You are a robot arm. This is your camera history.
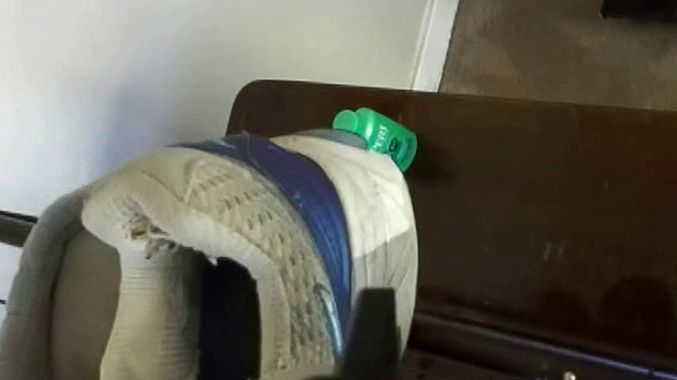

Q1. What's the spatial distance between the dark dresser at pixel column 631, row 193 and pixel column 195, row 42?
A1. 69.3 centimetres.

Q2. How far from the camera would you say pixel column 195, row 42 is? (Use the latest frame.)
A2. 110.6 centimetres.

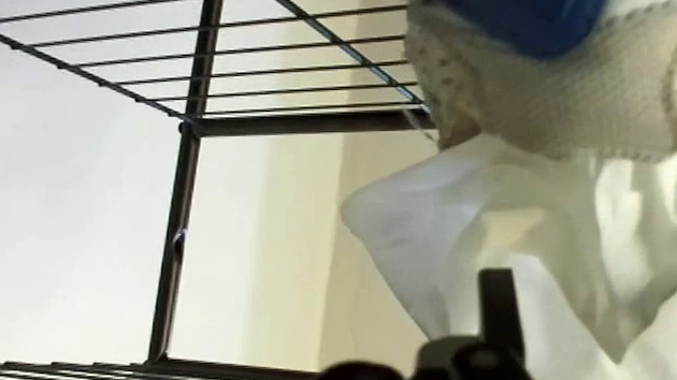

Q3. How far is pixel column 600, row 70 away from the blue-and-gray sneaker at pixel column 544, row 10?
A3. 1.3 centimetres.

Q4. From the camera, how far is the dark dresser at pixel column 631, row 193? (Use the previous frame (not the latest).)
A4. 58.8 centimetres.

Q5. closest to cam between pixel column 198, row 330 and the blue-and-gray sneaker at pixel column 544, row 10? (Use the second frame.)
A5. The blue-and-gray sneaker at pixel column 544, row 10.

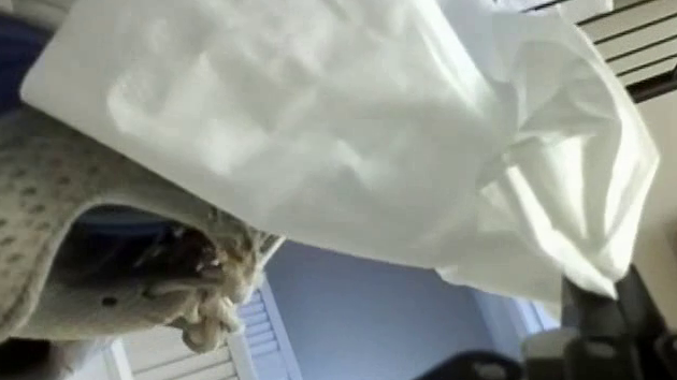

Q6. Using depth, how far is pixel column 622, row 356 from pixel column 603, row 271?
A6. 2.7 centimetres.

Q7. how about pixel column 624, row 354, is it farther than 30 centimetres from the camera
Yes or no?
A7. No.

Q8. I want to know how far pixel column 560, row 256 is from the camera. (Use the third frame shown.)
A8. 14.0 centimetres.

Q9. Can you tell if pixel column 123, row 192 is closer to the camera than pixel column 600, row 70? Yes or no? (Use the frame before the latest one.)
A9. No.

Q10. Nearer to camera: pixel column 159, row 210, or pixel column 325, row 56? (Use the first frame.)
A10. Pixel column 159, row 210.

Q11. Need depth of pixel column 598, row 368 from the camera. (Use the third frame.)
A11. 11.5 centimetres.

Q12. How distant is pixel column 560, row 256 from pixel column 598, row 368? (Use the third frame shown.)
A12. 2.9 centimetres.

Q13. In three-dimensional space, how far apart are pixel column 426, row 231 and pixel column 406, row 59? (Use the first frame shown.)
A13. 93.8 centimetres.

